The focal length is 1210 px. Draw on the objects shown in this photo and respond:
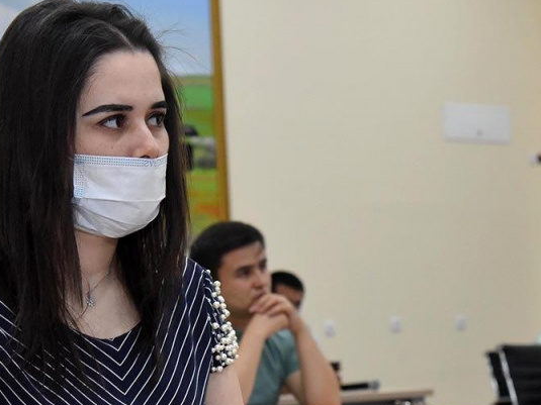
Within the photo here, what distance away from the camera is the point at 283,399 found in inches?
199

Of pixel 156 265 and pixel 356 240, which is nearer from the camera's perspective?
pixel 156 265

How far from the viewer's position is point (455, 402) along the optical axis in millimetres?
7843

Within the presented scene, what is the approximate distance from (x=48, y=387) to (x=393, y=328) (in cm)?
639

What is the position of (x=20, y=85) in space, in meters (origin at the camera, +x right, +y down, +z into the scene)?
(-0.30, -0.14, 1.47)

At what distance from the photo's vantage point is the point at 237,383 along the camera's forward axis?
1.64 meters

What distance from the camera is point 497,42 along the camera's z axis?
8439 millimetres

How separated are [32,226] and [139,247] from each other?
185mm

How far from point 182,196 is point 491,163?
270 inches

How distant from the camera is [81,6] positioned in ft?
5.07

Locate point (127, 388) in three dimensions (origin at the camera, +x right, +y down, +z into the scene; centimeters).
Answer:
(-17, 22, 144)

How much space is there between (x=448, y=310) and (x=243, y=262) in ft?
13.9

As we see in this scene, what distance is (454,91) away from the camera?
818cm

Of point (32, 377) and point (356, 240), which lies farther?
point (356, 240)

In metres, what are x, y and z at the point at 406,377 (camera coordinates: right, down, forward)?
(0.86, 1.11, 7.68)

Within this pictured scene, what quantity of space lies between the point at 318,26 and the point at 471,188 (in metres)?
1.53

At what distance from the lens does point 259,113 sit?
733 centimetres

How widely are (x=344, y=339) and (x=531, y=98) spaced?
7.74 ft

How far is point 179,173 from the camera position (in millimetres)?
1632

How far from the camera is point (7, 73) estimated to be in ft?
4.90
